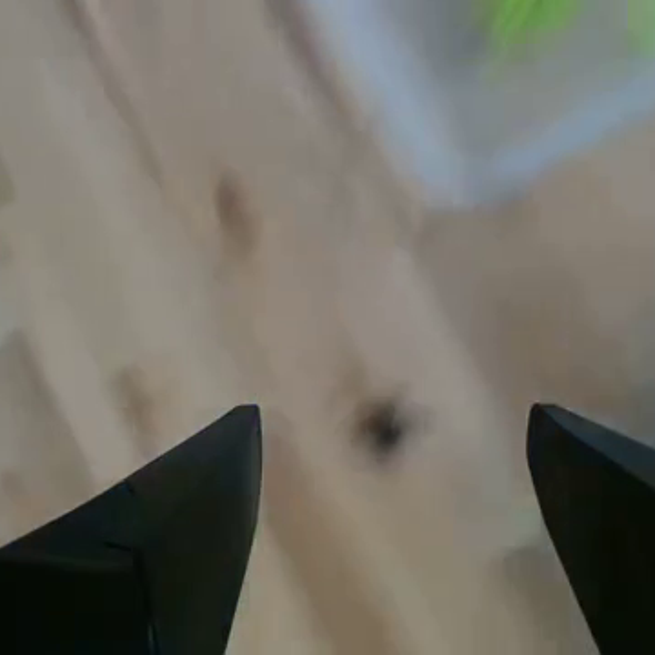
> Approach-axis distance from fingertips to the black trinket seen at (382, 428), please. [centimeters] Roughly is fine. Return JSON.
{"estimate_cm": 14}
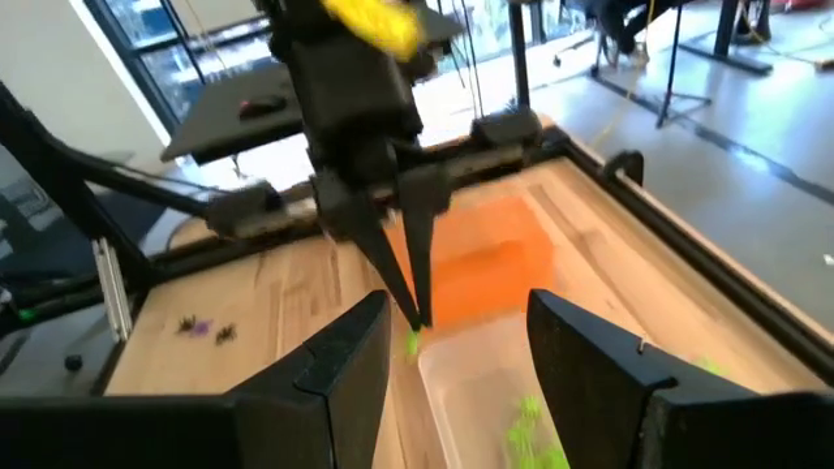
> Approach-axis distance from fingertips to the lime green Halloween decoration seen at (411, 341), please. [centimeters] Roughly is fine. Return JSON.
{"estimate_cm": 32}
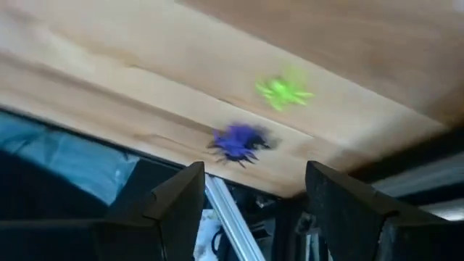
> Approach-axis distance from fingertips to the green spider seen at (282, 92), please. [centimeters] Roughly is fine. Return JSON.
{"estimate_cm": 3}
